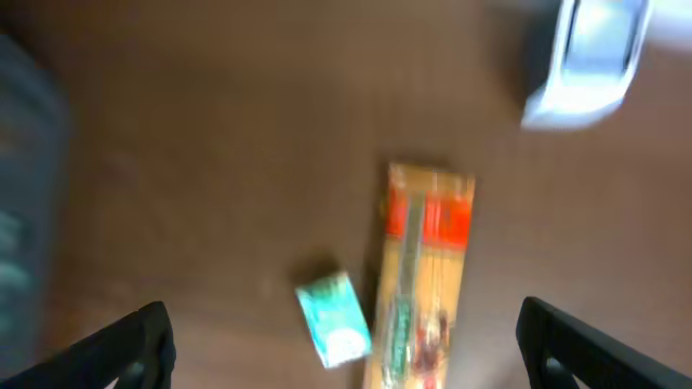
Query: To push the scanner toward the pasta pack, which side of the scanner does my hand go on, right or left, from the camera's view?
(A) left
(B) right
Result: (B) right
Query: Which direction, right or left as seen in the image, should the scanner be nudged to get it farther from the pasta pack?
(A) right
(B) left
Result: (A) right
